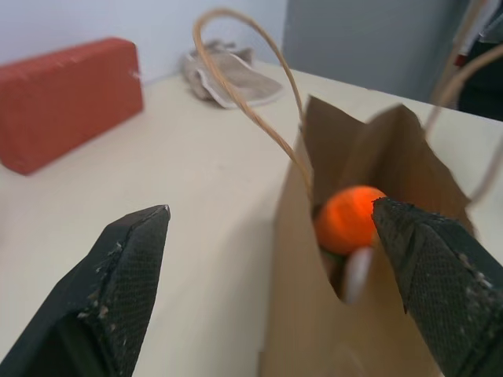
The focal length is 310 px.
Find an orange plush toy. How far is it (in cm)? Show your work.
Position in the image: (344, 228)
Opposite edges: (337, 254), (355, 186)
Size in the image = sqrt((355 - 337)^2 + (254 - 186)^2) = 70 px
Physical size: about 6.6 cm
Depth = focal length * physical size / size in the image = 310 * 6.6 / 70 = 29.2 cm
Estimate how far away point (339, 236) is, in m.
0.271
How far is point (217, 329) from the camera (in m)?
0.262
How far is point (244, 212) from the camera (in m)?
0.381
